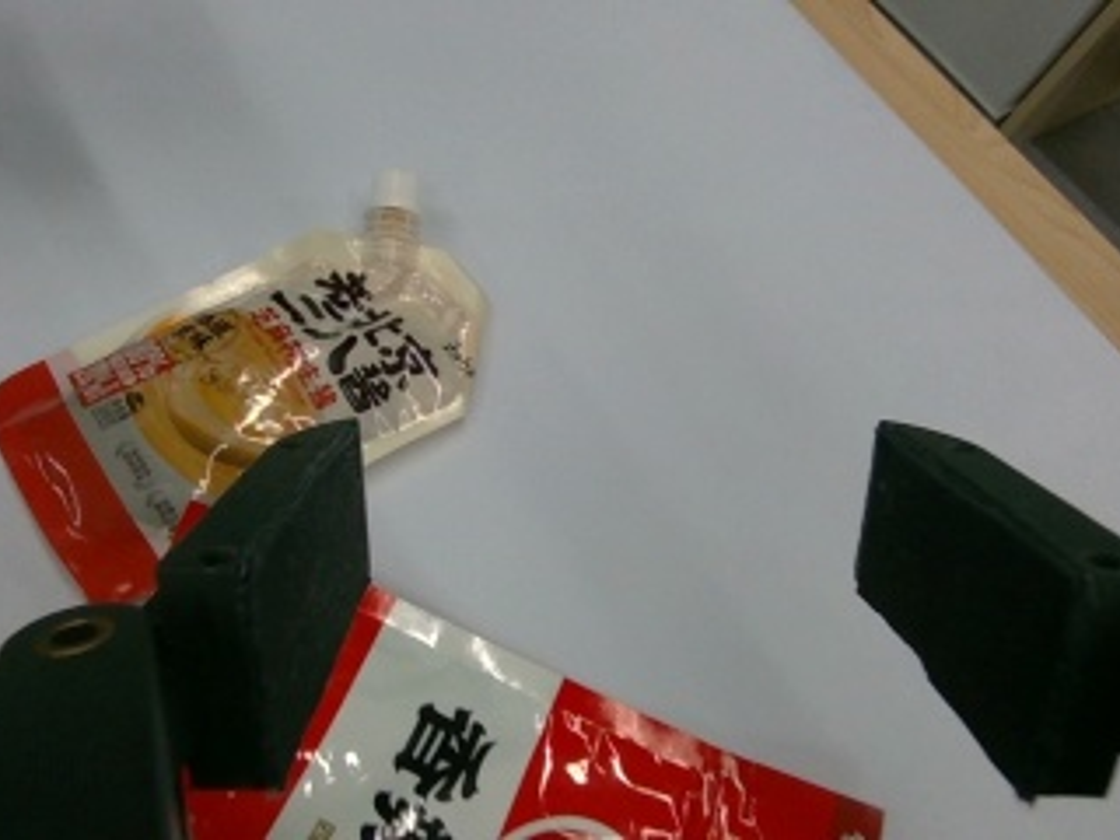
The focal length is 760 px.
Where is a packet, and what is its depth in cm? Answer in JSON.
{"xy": [330, 334], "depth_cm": 26.3}
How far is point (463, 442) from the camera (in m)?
0.270
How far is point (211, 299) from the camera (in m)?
0.269
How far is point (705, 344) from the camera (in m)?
0.309
